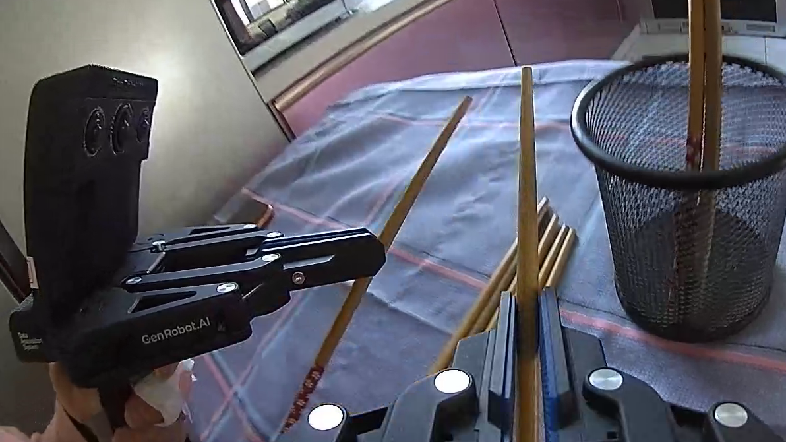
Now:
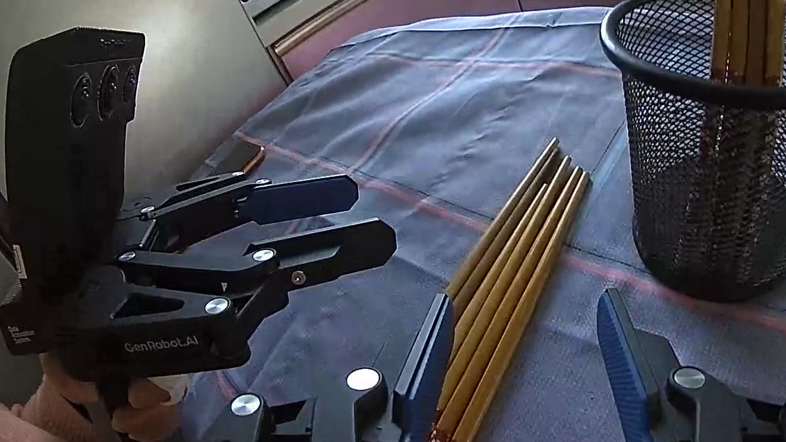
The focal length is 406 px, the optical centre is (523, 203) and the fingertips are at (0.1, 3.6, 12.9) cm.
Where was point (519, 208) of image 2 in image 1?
[514, 266]
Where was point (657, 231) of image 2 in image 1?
[633, 283]
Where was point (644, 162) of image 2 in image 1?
[618, 225]
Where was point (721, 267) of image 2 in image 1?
[690, 313]
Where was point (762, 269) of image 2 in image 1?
[729, 311]
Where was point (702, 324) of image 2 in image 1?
[678, 364]
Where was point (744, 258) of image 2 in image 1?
[710, 304]
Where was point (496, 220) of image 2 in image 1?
[493, 277]
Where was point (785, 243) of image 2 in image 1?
[747, 288]
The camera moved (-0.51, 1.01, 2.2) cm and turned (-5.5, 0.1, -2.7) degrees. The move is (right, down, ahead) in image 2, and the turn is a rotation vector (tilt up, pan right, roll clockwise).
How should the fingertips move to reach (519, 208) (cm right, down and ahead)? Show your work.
In image 1: (514, 266)
Lens distortion: small
Corrected for the turn = (514, 266) rotated by (5.5, -0.1, 2.7) degrees = (511, 226)
Parallax in y = 226 - 208 = 18 px
Pixels from centre = 226 - 203 = 23 px
Depth = (focal length * move down - pixels from centre * move ahead) / parallax = (406 * 1.01 - 23 * 2.2) / 18 = (410.06 - 50.6) / 18 = 359.46 / 18 = 20.0 cm
Right of the camera = (x - centre x) * depth / focal length = (519 - 523) * 20.0 / 406 = -0.2 cm
Down from the camera = (y - centre y) * depth / focal length = (208 - 203) * 20.0 / 406 = 0.2 cm
From the fingertips = (right, down, depth) - fingertips = (-0.2, 0.2, 20.0) - (0.1, 3.6, 12.9) = (-0.3, -3.4, 7.1) cm
If I closed now, would that point be between the fingertips? no
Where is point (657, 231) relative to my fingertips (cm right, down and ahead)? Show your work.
In image 1: (633, 283)
Lens distortion: small
Corrected for the turn = (633, 283) rotated by (5.5, -0.1, 2.7) degrees = (628, 248)
Parallax in x = 628 - 657 = -29 px
Pixels from centre = 628 - 523 = 105 px
Depth = (focal length * move right - pixels from centre * move ahead) / parallax = (406 * (-0.51) - 105 * 2.2) / (-29) = (-207.06 - 231) / (-29) = -438.06 / (-29) = 15.1 cm
Right of the camera ≈ 5.2 cm
Down from the camera ≈ 1.1 cm
From the fingertips = (right, down, depth) - fingertips = (5.2, 1.1, 15.1) - (0.1, 3.6, 12.9) = (5.1, -2.5, 2.2) cm
If I closed now, would that point be between the fingertips? no
